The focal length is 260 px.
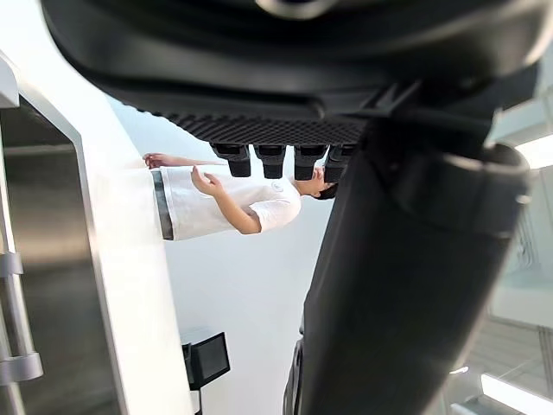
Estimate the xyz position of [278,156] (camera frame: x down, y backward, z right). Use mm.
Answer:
(-32, -128, -5)

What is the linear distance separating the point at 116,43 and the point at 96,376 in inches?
14.40

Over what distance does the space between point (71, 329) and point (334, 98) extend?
1.189 feet

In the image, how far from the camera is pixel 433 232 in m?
0.044

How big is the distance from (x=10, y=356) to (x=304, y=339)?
0.741 ft

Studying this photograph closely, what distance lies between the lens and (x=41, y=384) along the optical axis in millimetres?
244

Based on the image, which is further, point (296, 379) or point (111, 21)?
point (296, 379)

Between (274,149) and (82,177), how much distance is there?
307 millimetres

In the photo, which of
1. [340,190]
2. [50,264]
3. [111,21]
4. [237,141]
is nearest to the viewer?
[111,21]

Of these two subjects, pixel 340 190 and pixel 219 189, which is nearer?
pixel 340 190

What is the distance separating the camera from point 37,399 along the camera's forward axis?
0.237m

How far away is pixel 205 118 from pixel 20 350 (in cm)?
22.9

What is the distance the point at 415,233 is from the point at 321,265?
27mm

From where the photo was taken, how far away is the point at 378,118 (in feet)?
0.171

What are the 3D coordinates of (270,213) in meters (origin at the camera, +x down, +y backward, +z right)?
(-0.027, -1.175, -0.081)

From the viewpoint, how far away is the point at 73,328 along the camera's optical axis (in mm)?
276

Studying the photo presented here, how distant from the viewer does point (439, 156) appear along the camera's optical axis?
4.2cm

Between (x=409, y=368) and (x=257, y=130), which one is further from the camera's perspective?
(x=257, y=130)

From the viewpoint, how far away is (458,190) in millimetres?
42

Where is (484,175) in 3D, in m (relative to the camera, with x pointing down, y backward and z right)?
(-0.007, -0.041, 0.031)

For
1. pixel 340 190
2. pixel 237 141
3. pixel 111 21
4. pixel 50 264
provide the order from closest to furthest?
pixel 111 21, pixel 340 190, pixel 237 141, pixel 50 264

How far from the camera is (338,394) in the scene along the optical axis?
0.205 feet

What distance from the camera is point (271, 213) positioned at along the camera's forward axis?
3.856 ft
